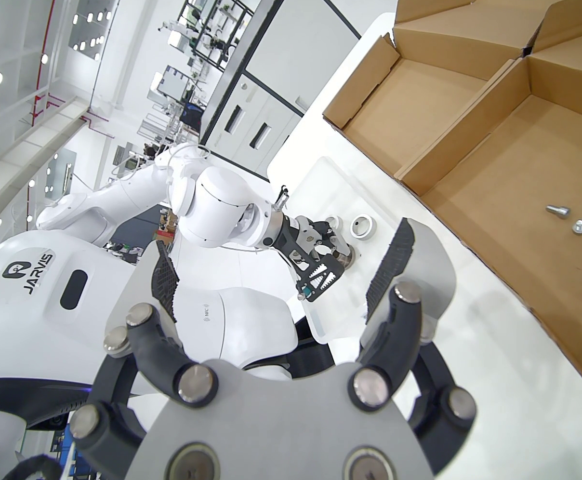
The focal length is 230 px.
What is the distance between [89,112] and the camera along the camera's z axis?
4819 millimetres

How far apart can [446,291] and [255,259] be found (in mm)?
2190

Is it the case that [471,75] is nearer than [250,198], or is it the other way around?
[250,198]

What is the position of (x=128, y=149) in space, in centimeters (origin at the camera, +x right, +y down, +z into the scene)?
(-385.2, -210.8, 511.7)

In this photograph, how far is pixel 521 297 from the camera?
0.244 metres

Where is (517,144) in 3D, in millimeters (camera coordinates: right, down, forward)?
(305, -127, 289)

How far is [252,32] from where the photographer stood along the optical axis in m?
0.754

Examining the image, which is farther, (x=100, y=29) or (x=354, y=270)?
(x=100, y=29)

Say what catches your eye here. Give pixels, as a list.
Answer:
- small round silver fastener (579, 227)
- socket-head bolt (556, 209)

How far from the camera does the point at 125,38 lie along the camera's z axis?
3.956m

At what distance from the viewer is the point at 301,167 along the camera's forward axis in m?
0.694

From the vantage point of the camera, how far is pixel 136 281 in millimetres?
92

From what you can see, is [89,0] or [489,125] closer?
[489,125]

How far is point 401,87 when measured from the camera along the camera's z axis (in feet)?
1.551

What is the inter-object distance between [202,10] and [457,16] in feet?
16.464

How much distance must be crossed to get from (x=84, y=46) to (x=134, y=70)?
1142 millimetres

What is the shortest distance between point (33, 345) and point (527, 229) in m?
0.633

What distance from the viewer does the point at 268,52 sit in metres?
0.783
